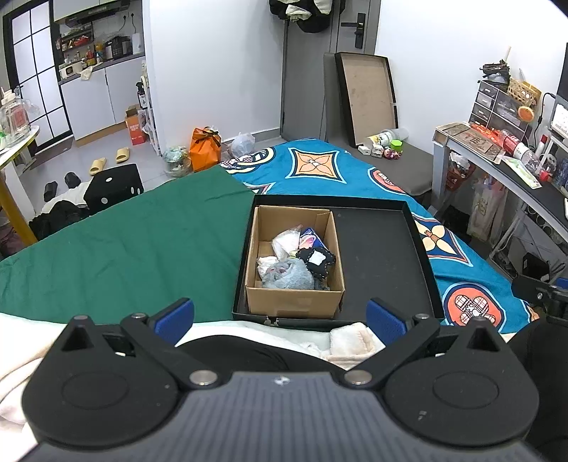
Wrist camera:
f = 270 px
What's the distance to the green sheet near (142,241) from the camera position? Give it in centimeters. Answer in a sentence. The picture puts the green sheet near (142,241) at a depth of 57.8 centimeters.
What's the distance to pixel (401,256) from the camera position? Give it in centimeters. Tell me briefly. The picture puts pixel (401,256) at a depth of 55.4 centimeters.
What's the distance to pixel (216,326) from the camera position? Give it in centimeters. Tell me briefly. The picture puts pixel (216,326) at a depth of 39.1 centimeters.
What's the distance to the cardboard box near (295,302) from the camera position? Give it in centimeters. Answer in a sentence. The picture puts the cardboard box near (295,302) at a depth of 39.2 centimeters.
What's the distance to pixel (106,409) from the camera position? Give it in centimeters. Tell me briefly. The picture puts pixel (106,409) at a depth of 3.9 centimeters.
